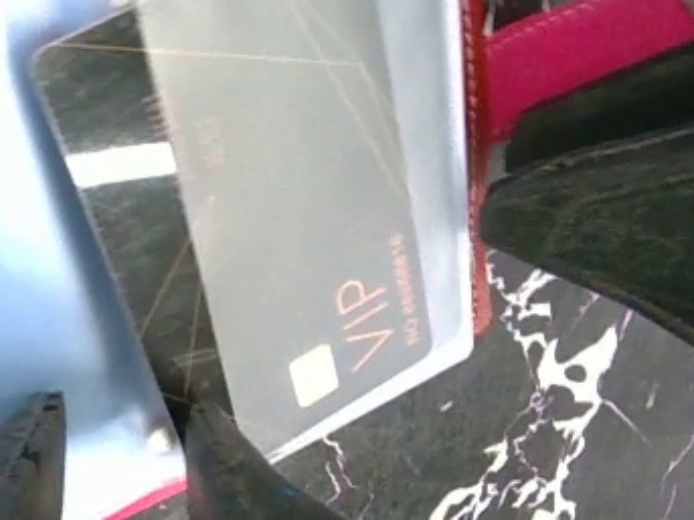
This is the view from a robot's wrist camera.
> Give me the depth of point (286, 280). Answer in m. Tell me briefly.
Point (286, 280) appears at a camera distance of 0.148 m.
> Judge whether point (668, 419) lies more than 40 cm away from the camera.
No.
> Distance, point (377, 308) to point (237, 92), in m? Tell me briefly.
Point (237, 92) lies at a distance from point (377, 308) of about 0.052 m.
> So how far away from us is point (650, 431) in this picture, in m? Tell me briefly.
The z-distance from the camera to point (650, 431) is 0.273 m.
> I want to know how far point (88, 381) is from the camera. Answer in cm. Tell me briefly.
Point (88, 381) lies at roughly 14.0 cm from the camera.
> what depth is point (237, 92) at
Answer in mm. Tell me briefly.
The distance from the camera to point (237, 92) is 130 mm.
